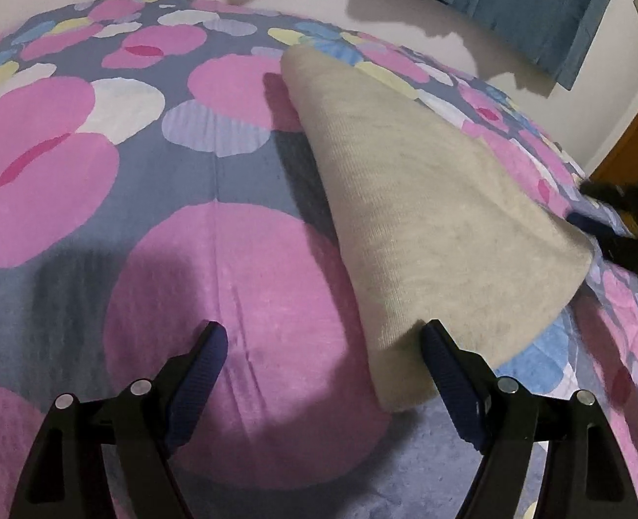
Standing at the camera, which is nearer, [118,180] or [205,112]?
[118,180]

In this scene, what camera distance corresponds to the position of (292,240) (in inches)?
5.87

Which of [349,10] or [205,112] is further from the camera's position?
[349,10]

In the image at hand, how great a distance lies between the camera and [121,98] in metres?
0.185

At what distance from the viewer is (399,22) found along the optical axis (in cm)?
57.2

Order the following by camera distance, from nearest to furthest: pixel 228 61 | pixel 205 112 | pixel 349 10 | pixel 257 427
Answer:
pixel 257 427 < pixel 205 112 < pixel 228 61 < pixel 349 10

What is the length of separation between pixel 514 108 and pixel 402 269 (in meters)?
0.852

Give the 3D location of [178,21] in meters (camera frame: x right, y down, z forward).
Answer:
(-0.216, -0.358, 0.315)

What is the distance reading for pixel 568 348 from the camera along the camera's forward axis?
0.163 m

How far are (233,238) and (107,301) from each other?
0.215 feet

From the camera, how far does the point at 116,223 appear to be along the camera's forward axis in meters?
0.123

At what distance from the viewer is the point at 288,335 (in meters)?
0.117

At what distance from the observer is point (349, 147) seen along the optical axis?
0.157m

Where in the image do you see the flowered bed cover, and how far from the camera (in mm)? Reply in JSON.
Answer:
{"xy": [224, 286], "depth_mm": 122}

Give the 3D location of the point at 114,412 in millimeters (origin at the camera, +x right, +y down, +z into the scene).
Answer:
(-52, 40, 57)

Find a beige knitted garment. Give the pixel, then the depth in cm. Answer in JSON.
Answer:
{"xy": [420, 212], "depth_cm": 13.9}

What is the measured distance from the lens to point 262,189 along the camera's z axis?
0.167m

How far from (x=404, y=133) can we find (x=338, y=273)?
10.7 centimetres

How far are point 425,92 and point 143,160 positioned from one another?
41.4cm
